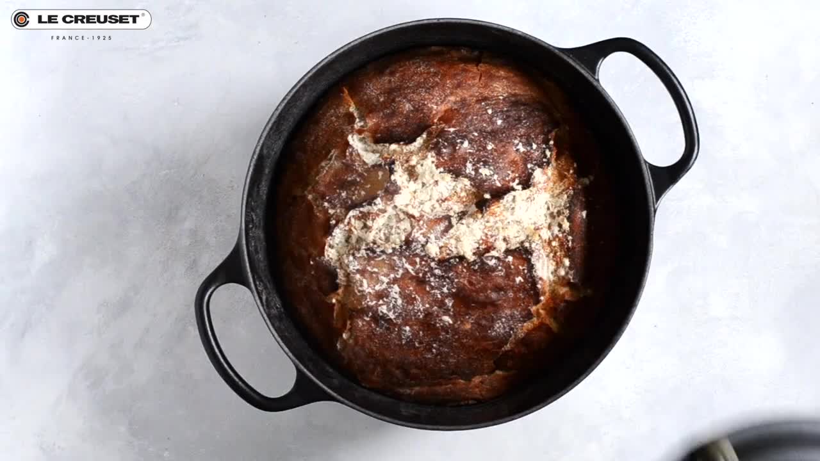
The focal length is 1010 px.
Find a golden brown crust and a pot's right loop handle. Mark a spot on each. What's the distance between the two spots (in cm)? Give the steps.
Golden brown crust: pixel (413, 286), depth ≈ 60.4 cm
Pot's right loop handle: pixel (673, 89), depth ≈ 63.9 cm
Difference across the image ≈ 20.6 cm
Depth difference = 63.9 − 60.4 = 3.5 cm
Total distance = √(difference across the image² + depth difference²) = √(20.6² + 3.5²) = 20.9 cm
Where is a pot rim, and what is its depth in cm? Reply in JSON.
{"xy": [255, 277], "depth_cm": 63.5}
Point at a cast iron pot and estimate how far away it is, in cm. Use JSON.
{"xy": [617, 162], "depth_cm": 64.0}
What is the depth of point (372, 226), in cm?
59.8
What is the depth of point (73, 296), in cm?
75.4
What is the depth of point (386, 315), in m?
0.608
